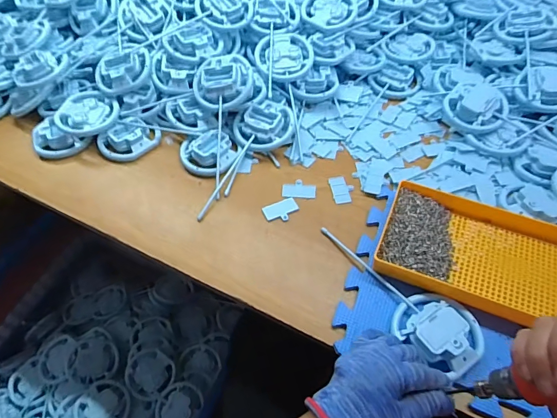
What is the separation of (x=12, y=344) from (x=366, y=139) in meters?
1.039

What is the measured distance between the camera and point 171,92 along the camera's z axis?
714 millimetres

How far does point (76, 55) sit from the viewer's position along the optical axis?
2.506ft

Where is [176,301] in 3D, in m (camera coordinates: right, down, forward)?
(-0.269, 0.242, 1.045)

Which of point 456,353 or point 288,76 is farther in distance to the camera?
point 288,76

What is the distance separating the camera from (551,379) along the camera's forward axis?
0.849 feet

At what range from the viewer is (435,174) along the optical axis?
65.4 centimetres

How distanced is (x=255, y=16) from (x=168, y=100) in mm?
232

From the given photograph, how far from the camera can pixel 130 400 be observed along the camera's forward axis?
859mm

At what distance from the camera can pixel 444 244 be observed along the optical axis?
0.555 m

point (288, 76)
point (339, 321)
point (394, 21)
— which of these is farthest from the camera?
point (394, 21)

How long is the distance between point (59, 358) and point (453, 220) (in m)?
0.899

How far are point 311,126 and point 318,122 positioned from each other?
0.018m

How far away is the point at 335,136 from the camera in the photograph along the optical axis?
0.714 meters

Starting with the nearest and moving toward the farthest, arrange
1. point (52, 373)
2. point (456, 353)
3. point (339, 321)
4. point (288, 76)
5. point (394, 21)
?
point (456, 353), point (339, 321), point (288, 76), point (394, 21), point (52, 373)

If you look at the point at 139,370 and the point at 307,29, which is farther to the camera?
the point at 139,370

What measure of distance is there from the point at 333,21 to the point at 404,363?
2.110ft

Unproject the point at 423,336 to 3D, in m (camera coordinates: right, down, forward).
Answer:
(0.169, 0.149, 0.462)

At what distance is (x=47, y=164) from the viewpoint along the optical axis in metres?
0.692

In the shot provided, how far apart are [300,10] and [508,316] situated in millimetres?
648

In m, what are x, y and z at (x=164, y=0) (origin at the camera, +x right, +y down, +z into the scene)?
(-0.218, -0.398, 0.761)

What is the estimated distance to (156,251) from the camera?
570 mm

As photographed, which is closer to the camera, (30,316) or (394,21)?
(394,21)
